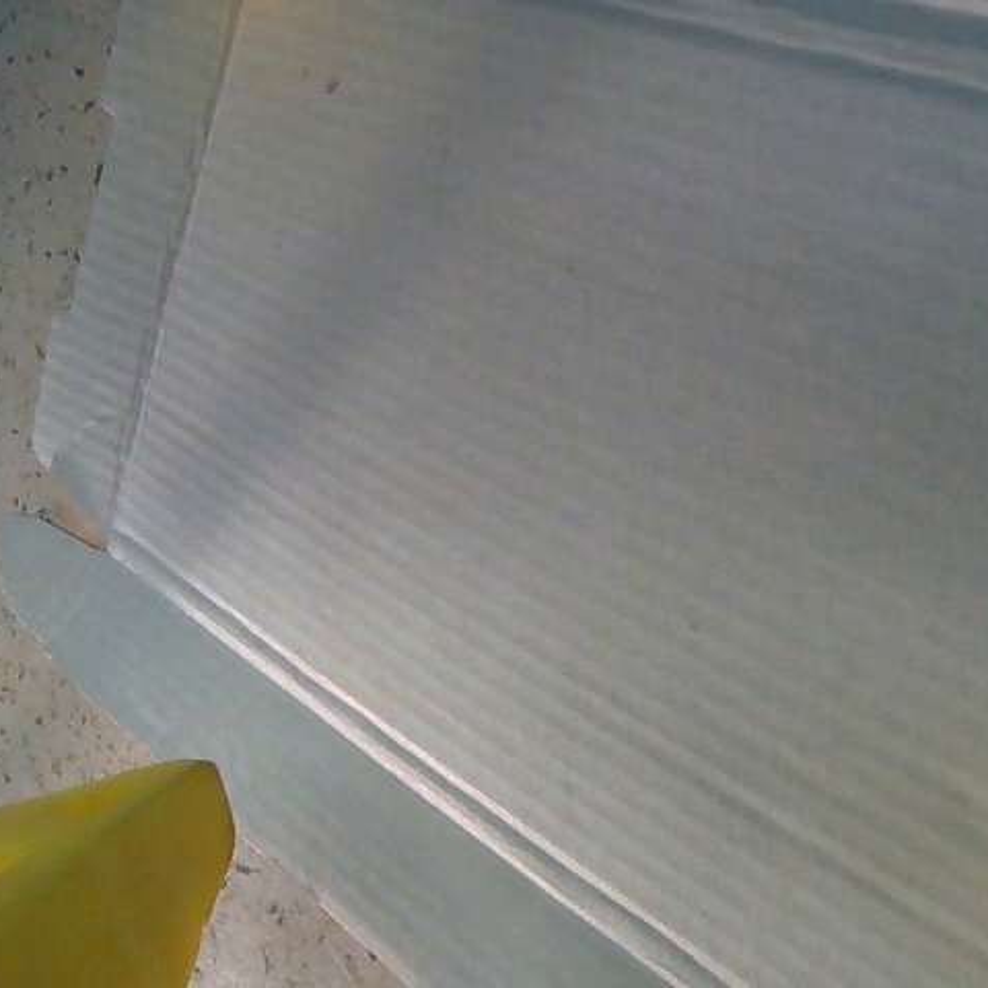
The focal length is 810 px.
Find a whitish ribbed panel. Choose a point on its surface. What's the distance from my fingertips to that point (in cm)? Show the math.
Where the fingertips would meet: at (626, 801), depth ≈ 9.3 cm
Whitish ribbed panel: at (674, 412), depth ≈ 11.0 cm
Ahead = object depth − fingertip depth = 11.0 − 9.3 = 1.7 cm
Right of the fingertips ≈ 0.7 cm
Down from the fingertips ≈ -4.7 cm
Straight-line distance = √(ahead² + right² + down²) = √(1.7² + 0.7² + (-4.7)²) = 5.0 cm
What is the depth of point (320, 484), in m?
0.140
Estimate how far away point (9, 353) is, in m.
0.181
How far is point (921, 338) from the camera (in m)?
0.096
